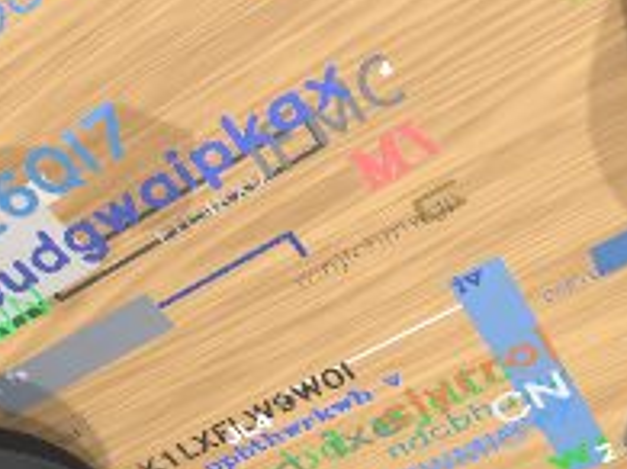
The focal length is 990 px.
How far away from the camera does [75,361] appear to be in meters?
0.382

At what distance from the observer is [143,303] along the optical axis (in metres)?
0.372

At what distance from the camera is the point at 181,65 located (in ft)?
1.047

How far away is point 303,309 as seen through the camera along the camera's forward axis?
15.34 inches

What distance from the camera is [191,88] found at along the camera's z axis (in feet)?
1.065

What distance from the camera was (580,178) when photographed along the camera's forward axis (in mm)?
379
